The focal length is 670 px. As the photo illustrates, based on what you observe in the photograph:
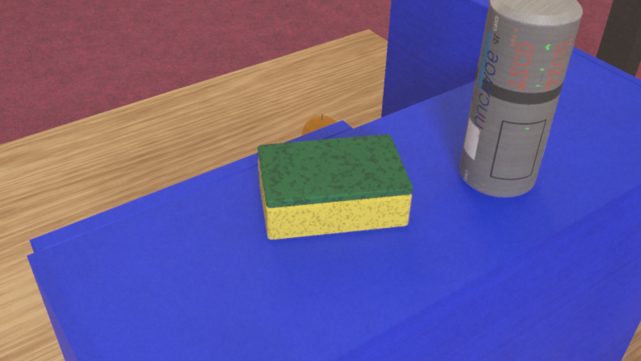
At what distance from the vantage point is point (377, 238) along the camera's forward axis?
1.408 feet

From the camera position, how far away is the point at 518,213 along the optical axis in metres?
0.450

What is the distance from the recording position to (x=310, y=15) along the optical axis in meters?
2.766

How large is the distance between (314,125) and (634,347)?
0.512 meters

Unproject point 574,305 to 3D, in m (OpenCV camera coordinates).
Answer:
(0.201, 0.099, 0.535)

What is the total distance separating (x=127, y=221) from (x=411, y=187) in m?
0.184

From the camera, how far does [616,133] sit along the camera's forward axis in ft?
1.719

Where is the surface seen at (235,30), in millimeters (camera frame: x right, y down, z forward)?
(-334, -592, 2655)

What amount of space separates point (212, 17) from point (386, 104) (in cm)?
199.1

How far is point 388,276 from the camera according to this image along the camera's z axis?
40.4 cm

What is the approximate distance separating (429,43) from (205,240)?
1.512 ft

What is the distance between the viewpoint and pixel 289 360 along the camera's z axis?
35.6 centimetres

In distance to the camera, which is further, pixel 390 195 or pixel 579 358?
pixel 579 358

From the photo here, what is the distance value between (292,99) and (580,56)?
0.608 meters

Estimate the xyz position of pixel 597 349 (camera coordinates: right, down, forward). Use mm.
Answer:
(263, 160, 641)

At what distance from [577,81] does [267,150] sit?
300mm

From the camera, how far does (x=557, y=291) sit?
0.496m

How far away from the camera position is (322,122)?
3.288 ft

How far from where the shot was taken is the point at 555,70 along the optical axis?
1.307ft
